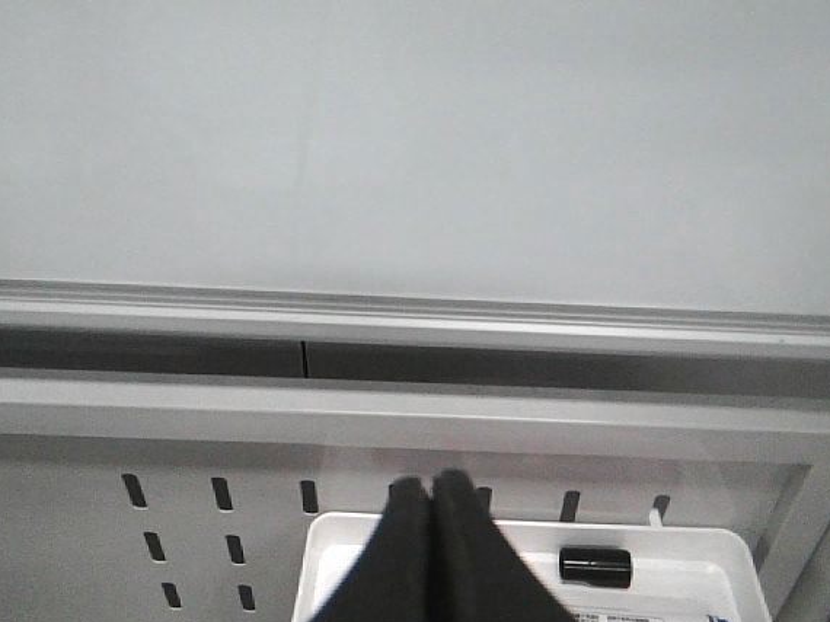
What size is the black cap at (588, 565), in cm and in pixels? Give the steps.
Actual span ~ 3.2 cm
Opposite edges: (560, 563), (631, 569)
Span in pixels = sqrt((631 - 560)**2 + (569 - 563)**2) = 71 px
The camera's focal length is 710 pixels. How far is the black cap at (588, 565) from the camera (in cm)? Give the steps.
Depth = focal length * actual span / span in pixels = 710 * 3.2 / 71 = 32.0 cm
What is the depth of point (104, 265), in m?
0.248
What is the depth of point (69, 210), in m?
0.234
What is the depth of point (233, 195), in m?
0.231
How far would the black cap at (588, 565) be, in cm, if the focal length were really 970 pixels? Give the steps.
Depth = focal length * actual span / span in pixels = 970 * 3.2 / 71 = 43.7 cm
